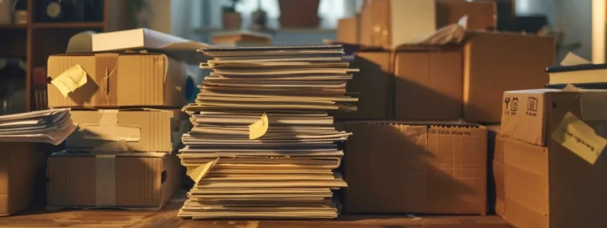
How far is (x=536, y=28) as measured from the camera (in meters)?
2.34

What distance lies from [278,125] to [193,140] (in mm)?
206

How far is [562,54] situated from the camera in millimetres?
2513

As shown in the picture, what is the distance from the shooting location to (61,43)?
8.58 ft

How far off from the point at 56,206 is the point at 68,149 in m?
0.15

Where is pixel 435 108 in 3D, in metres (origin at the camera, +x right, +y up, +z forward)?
(0.38, 0.02, 1.54)

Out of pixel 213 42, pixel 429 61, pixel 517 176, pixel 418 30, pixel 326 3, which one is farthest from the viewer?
pixel 326 3

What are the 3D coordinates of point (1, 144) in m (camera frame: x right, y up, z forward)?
(-0.71, -0.07, 1.35)

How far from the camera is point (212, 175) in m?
1.33

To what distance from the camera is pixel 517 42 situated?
5.12ft

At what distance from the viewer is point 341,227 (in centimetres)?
125

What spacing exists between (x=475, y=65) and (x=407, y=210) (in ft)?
1.52

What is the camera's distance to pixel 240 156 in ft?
4.39

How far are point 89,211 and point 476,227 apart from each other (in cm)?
95

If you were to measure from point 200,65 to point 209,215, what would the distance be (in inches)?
14.6

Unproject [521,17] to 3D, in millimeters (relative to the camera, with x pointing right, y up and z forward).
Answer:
(966, 429, 2365)

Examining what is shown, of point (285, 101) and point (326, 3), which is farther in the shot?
point (326, 3)

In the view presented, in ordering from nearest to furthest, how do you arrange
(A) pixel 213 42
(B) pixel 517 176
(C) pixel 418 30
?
(B) pixel 517 176, (C) pixel 418 30, (A) pixel 213 42

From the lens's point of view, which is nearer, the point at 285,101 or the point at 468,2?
the point at 285,101

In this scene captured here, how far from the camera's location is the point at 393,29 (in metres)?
2.10

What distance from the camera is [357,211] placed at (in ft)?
4.60

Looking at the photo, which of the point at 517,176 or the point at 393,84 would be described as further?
the point at 393,84

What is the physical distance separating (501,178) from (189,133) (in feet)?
2.54
